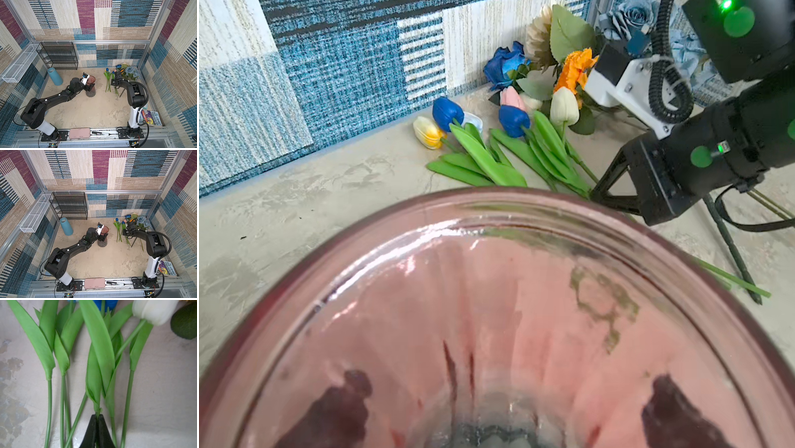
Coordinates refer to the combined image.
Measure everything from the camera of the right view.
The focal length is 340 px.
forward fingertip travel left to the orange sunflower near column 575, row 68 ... 39.5 cm
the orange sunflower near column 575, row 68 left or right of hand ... Right
